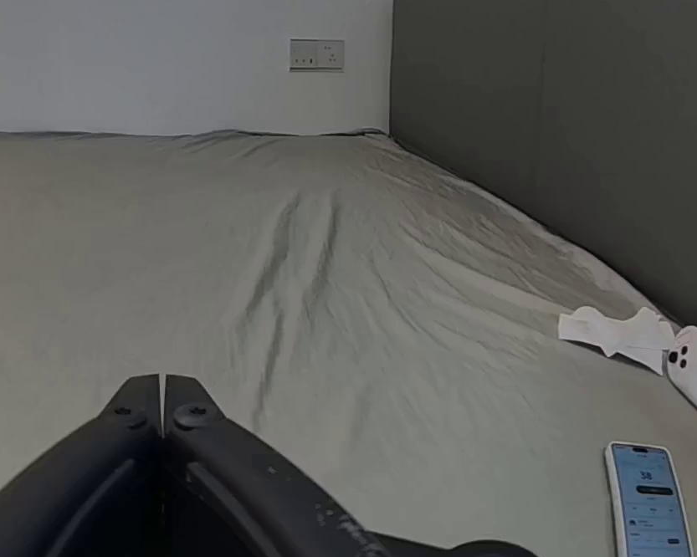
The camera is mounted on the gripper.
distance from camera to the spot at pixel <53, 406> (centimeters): 36
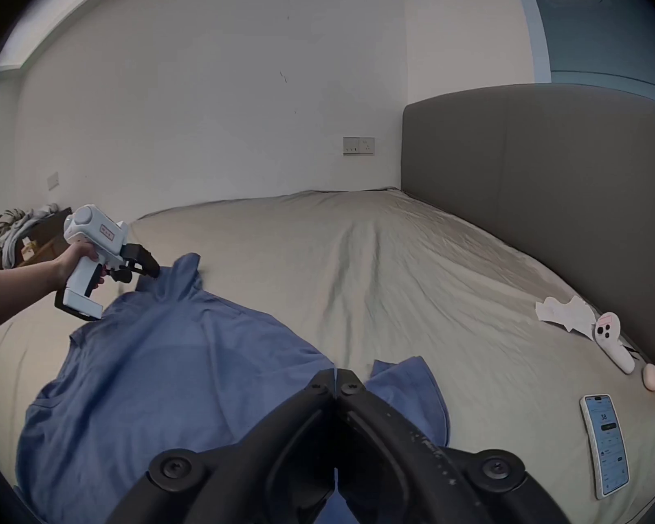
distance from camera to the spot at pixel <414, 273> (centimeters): 45
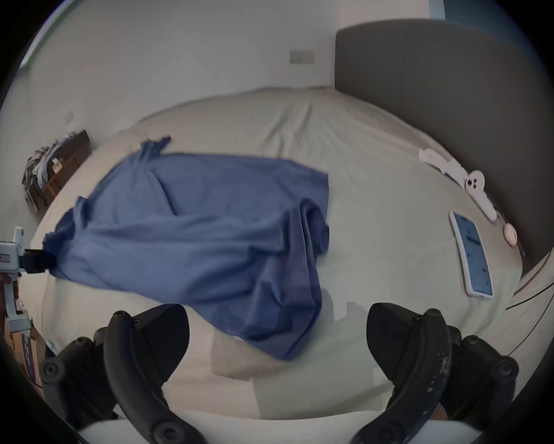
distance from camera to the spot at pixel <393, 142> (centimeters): 37
